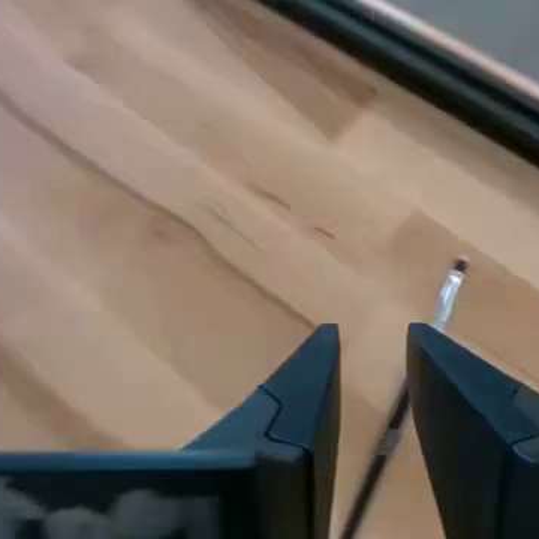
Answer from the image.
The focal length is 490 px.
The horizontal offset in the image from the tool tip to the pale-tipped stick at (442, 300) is 0.038 m to the right.
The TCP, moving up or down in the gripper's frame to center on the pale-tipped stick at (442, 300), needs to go 0.037 m down.
